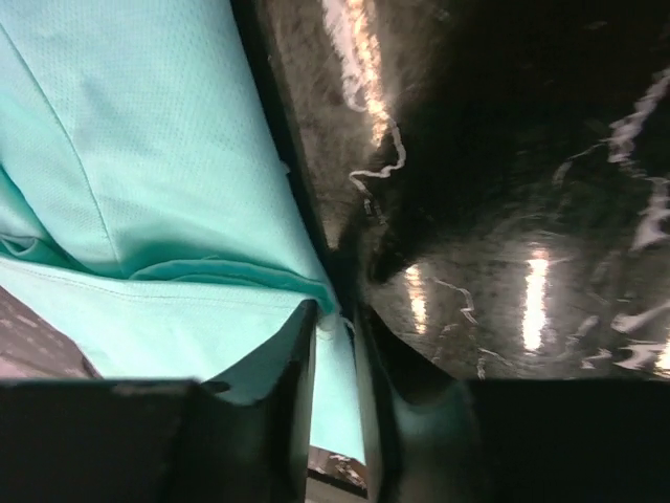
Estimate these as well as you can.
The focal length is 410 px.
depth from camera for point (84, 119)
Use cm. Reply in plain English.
From the viewpoint of this photo, point (84, 119) is 12.8 centimeters away.
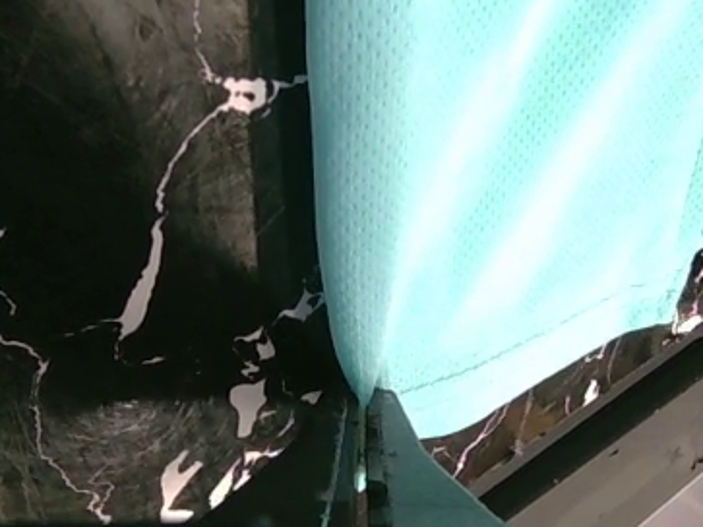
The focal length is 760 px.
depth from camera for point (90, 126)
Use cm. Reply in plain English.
From the viewpoint of this photo, point (90, 126) is 9.0 centimeters away.
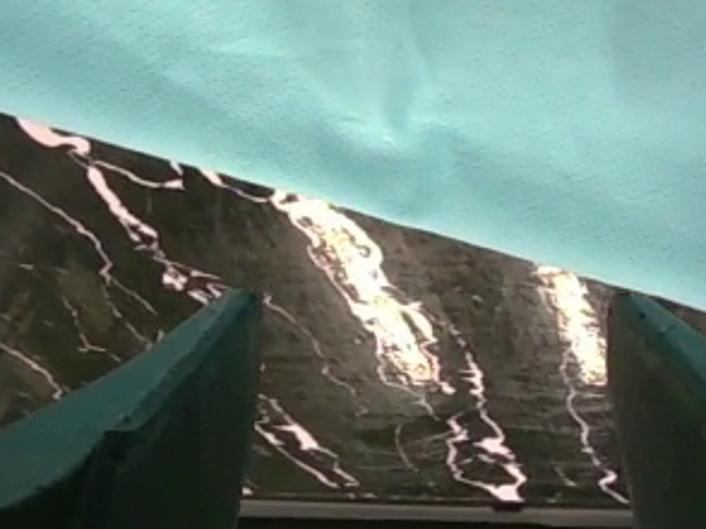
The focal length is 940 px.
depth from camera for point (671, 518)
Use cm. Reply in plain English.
From the viewpoint of this photo, point (671, 518) is 11.2 centimeters away.
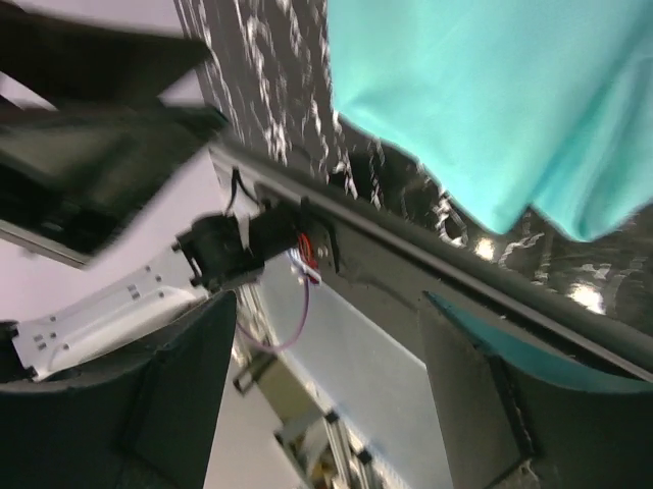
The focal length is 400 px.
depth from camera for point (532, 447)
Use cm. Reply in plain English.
From the viewpoint of this photo, point (532, 447) is 6.8 centimeters away.
